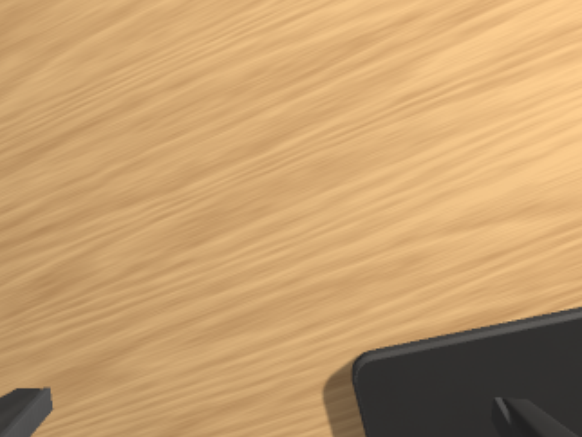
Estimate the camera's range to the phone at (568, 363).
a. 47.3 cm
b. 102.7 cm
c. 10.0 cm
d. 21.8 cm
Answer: d
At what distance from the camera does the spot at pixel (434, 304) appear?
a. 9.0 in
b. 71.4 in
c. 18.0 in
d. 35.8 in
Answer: a
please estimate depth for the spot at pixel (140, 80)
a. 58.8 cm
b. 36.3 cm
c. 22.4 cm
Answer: c
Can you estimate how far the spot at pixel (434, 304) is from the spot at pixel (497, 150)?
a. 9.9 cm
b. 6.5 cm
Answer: b
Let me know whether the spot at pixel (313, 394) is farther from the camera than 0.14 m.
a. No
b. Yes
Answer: b
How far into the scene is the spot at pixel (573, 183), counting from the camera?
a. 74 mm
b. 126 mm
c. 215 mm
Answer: c
